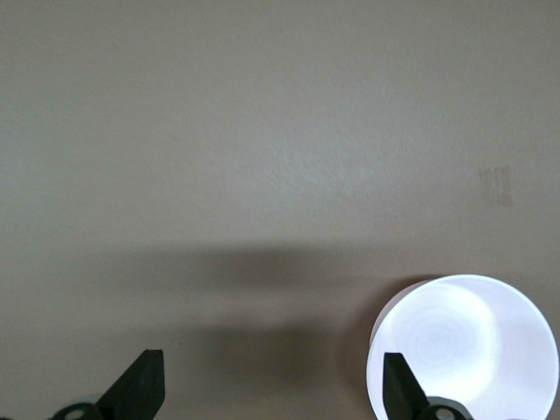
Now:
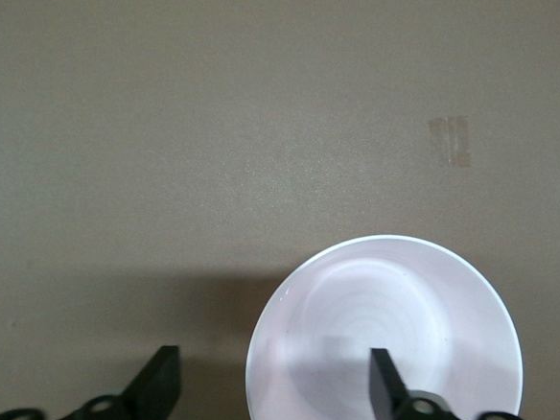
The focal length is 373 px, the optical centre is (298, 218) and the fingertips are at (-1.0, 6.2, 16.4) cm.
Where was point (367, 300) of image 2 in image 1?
[439, 313]
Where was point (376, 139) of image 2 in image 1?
[435, 185]
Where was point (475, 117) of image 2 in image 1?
[516, 167]
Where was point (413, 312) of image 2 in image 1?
[473, 320]
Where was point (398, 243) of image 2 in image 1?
[471, 279]
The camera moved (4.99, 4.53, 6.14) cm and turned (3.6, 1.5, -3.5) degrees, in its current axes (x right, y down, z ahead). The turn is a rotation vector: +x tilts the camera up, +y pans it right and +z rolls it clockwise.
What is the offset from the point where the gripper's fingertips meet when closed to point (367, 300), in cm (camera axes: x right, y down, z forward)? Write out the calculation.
Same point in image 1: (439, 313)
Lens distortion: small
With the camera's turn undone = (439, 313) rotated by (-3.6, -1.5, 3.5) degrees = (424, 346)
Parallax in x = 424 - 367 = 57 px
Pixels from centre = 424 - 298 = 126 px
Depth = (focal length · move right - pixels from centre · move ahead) / parallax = (373 · 4.99 - 126 · 6.14) / 57 = (1861.27 - 773.64) / 57 = 1087.63 / 57 = 19.1 cm
Right of the camera = (x - centre x) · depth / focal length = (367 - 298) · 19.1 / 373 = 3.5 cm
Down from the camera = (y - centre y) · depth / focal length = (300 - 218) · 19.1 / 373 = 4.2 cm
Offset = (right, down, depth) - fingertips = (3.5, 4.2, 19.1) - (-1.0, 6.2, 16.4) = (4.5, -2.0, 2.7) cm
Would closing now pinch that exact spot? no
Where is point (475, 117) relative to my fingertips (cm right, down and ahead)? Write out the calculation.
Same point in image 1: (516, 167)
Lens distortion: small
With the camera's turn undone = (516, 167) rotated by (-3.6, -1.5, 3.5) degrees = (504, 204)
Parallax in y = 204 - 117 = 87 px
Pixels from centre = 204 - 218 = -14 px
Depth = (focal length · move down - pixels from centre · move ahead) / parallax = (373 · 4.53 - (-14) · 6.14) / 87 = (1689.69 - (-85.96)) / 87 = 1775.65 / 87 = 20.4 cm
Right of the camera = (x - centre x) · depth / focal length = (475 - 298) · 20.4 / 373 = 9.7 cm
Down from the camera = (y - centre y) · depth / focal length = (117 - 218) · 20.4 / 373 = -5.5 cm
Offset = (right, down, depth) - fingertips = (9.7, -5.5, 20.4) - (-1.0, 6.2, 16.4) = (10.7, -11.7, 4.0) cm
Would closing now pinch that exact spot? no
